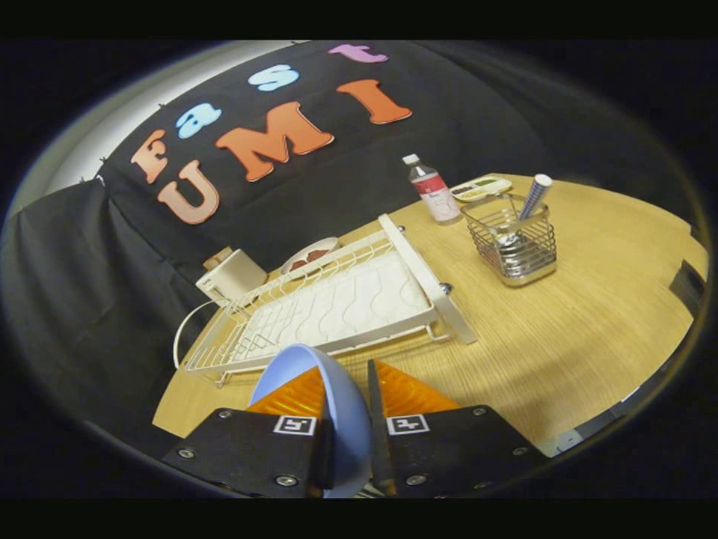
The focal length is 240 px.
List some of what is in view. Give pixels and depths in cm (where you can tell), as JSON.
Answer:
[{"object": "white dish rack", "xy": [339, 307]}, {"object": "wire basket", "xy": [514, 243]}, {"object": "small bottle", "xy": [432, 189], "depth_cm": 44.5}, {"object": "wooden table", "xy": [556, 337]}]

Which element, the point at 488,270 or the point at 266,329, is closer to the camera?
the point at 488,270

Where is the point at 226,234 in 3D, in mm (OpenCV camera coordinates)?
(-485, -152, 800)

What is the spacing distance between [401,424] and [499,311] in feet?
0.678

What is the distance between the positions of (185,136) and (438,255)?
93.8 cm

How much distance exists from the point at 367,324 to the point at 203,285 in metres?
0.582

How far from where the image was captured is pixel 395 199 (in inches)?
29.80

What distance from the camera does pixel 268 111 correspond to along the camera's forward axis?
58.4cm

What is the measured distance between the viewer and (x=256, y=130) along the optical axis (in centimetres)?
61.7

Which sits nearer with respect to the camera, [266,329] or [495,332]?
[495,332]

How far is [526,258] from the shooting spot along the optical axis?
0.235m

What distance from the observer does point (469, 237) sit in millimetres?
389

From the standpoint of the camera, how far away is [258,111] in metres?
0.579

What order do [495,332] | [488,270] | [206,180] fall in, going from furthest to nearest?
[206,180] → [488,270] → [495,332]

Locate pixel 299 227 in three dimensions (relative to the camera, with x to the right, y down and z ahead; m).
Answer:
(-0.199, -0.162, 0.799)

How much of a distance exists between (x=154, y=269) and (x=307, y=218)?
74.0 cm

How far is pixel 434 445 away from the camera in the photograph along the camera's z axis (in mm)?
55

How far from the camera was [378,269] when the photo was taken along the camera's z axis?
451 mm
